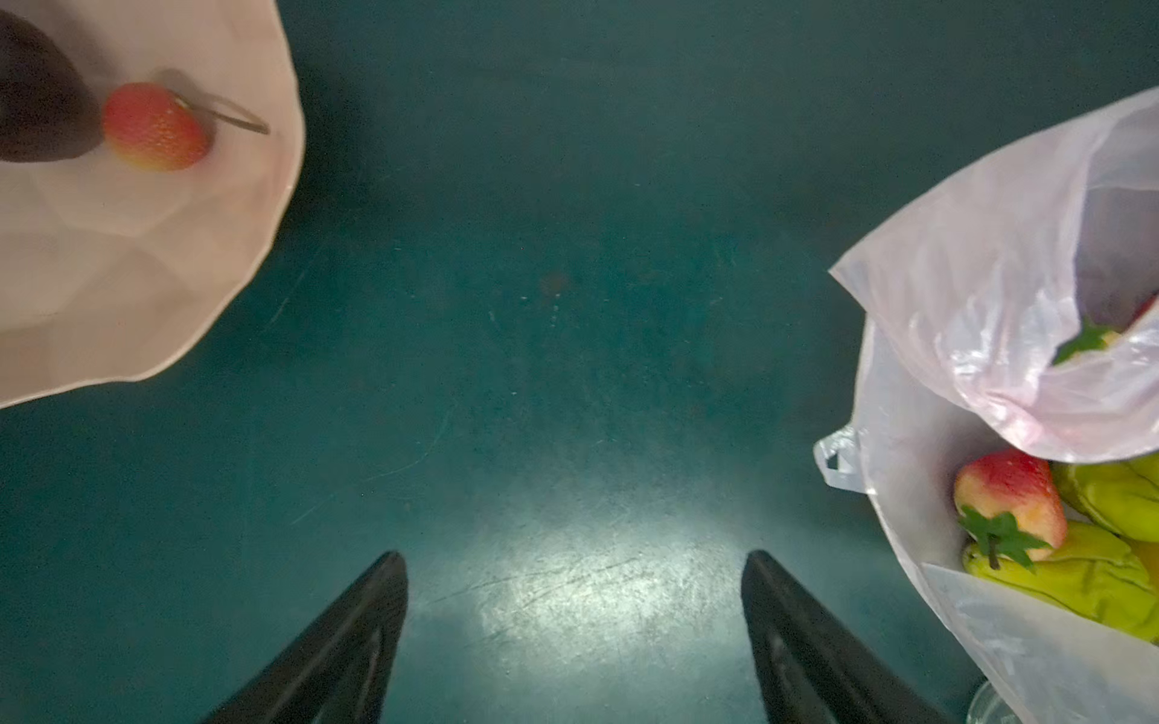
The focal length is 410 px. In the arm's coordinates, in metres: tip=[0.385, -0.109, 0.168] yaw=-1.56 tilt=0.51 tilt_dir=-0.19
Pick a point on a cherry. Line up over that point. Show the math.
Cherry: at (154, 125)
Going straight down, the gripper lands at: (541, 449)
Error right in the image: about -0.190 m
Error up in the image: about 0.157 m
Image right, in the arm's axes = (cos(yaw), sin(yaw)) = (cos(-1.56), sin(-1.56)) = (0.011, -1.000)
Image up, in the arm's axes = (-sin(yaw), cos(yaw)) = (1.000, 0.011)
Move = error right * image right + error up * image up = -0.190 * (0.011, -1.000) + 0.157 * (1.000, 0.011) = (0.155, 0.192) m
New position = tip + move = (0.385, -0.109) + (0.155, 0.192) = (0.540, 0.083) m
Length of the move = sqrt(0.155^2 + 0.192^2) = 0.247 m
Lined up already (within 0.02 m)? 0.247 >= 0.02, so no
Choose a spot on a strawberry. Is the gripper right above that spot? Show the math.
Strawberry: at (1010, 495)
Going straight down, the gripper lands at: (541, 449)
Error right in the image: about 0.290 m
Error up in the image: about -0.028 m
Image right, in the arm's axes = (cos(yaw), sin(yaw)) = (cos(-1.56), sin(-1.56)) = (0.011, -1.000)
Image up, in the arm's axes = (-sin(yaw), cos(yaw)) = (1.000, 0.011)
Move = error right * image right + error up * image up = 0.290 * (0.011, -1.000) + (-0.028) * (1.000, 0.011) = (-0.025, -0.290) m
New position = tip + move = (0.385, -0.109) + (-0.025, -0.290) = (0.360, -0.399) m
Length of the move = sqrt((-0.025)^2 + (-0.290)^2) = 0.291 m
Lined up (within 0.02 m)? 0.291 >= 0.02, so no
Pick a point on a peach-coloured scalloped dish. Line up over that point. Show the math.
Peach-coloured scalloped dish: at (157, 282)
Going straight down, the gripper lands at: (541, 449)
Error right in the image: about -0.198 m
Error up in the image: about 0.088 m
Image right, in the arm's axes = (cos(yaw), sin(yaw)) = (cos(-1.56), sin(-1.56)) = (0.011, -1.000)
Image up, in the arm's axes = (-sin(yaw), cos(yaw)) = (1.000, 0.011)
Move = error right * image right + error up * image up = -0.198 * (0.011, -1.000) + 0.088 * (1.000, 0.011) = (0.086, 0.199) m
New position = tip + move = (0.385, -0.109) + (0.086, 0.199) = (0.471, 0.090) m
Length of the move = sqrt(0.086^2 + 0.199^2) = 0.217 m
Lined up already (within 0.02 m)? 0.217 >= 0.02, so no
